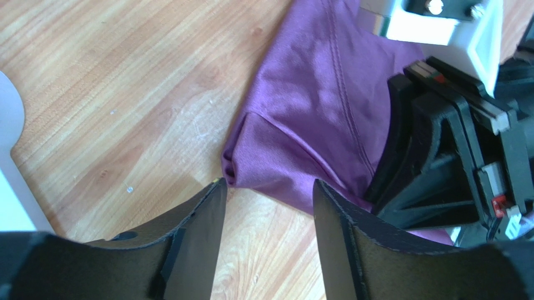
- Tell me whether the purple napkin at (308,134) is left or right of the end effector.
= right
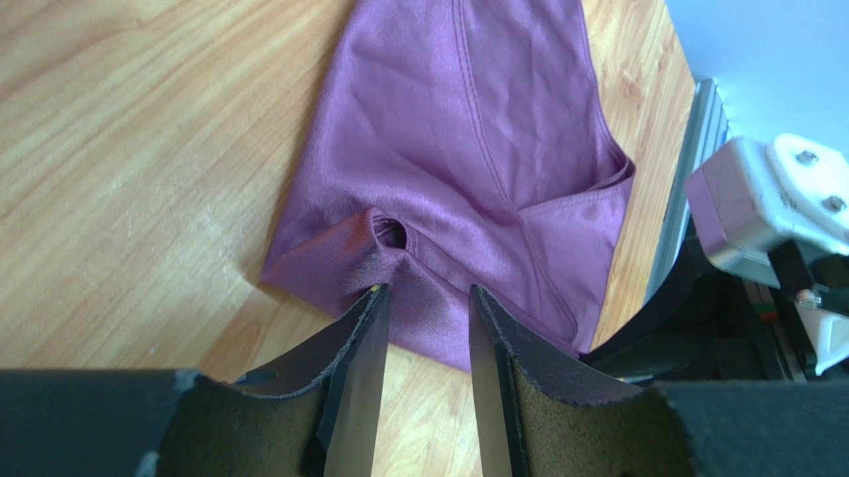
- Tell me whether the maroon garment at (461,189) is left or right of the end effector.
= right
